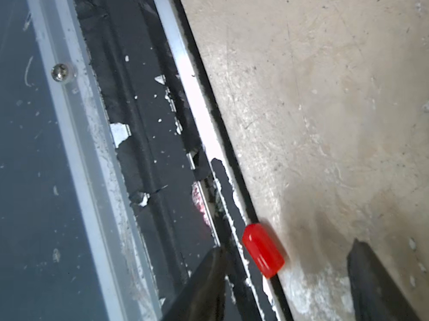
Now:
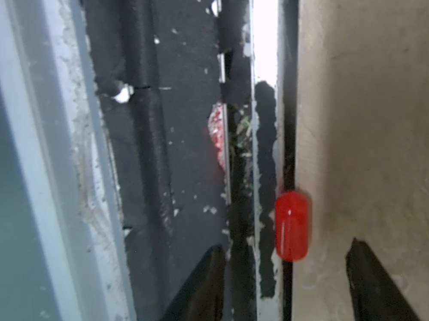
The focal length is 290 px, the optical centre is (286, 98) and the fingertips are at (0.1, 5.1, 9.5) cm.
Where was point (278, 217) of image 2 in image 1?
[247, 245]
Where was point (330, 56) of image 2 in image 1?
[244, 127]
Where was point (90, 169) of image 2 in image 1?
[133, 257]
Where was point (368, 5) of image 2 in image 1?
[252, 92]
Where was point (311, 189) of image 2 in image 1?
[269, 218]
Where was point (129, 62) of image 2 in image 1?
[144, 179]
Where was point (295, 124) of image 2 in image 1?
[242, 177]
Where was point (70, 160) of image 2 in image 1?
[121, 254]
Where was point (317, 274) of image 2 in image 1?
[305, 293]
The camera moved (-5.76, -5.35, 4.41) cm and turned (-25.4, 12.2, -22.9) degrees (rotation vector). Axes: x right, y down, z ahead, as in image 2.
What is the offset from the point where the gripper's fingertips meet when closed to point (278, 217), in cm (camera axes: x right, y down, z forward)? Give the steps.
Same point in image 1: (247, 245)
Lens distortion: small
With the camera's turn undone = (247, 245) rotated by (25.4, -12.2, 22.9) degrees = (161, 76)
Shift in y = 76 − 217 = -141 px
Pixels from centre = 76 − 98 = -22 px
Depth = (focal length × move down − pixels from centre × move ahead) ÷ shift = (290 × (-5.35) − (-22) × 4.41) ÷ (-141) = (-1551.5 − (-97.02)) ÷ (-141) = -1454.48 ÷ (-141) = 10.3 cm
Right of the camera ≈ -0.3 cm
Down from the camera ≈ 4.0 cm
Offset = (right, down, depth) − fingertips = (-0.3, 4.0, 10.3) − (0.1, 5.1, 9.5) = (-0.4, -1.1, 0.8) cm
Between the fingers? maybe
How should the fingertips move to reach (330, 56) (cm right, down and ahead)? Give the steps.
Same point in image 1: (244, 127)
Lens distortion: small
With the camera's turn undone = (244, 127) rotated by (25.4, -12.2, 22.9) degrees = (192, -41)
Shift in x = 192 − 330 = -138 px
Pixels from centre = 192 − 286 = -94 px
Depth = (focal length × move right − pixels from centre × move ahead) ÷ shift = (290 × (-5.76) − (-94) × 4.41) ÷ (-138) = (-1670.4 − (-414.54)) ÷ (-138) = -1255.86 ÷ (-138) = 9.1 cm
Right of the camera = (x − centre x) × depth ÷ focal length = (330 − 286) × 9.1 ÷ 290 = 1.4 cm
Down from the camera = (y − centre y) × depth ÷ focal length = (56 − 98) × 9.1 ÷ 290 = -1.3 cm
Offset = (right, down, depth) − fingertips = (1.4, -1.3, 9.1) − (0.1, 5.1, 9.5) = (1.3, -6.4, -0.4) cm
Between the fingers? no
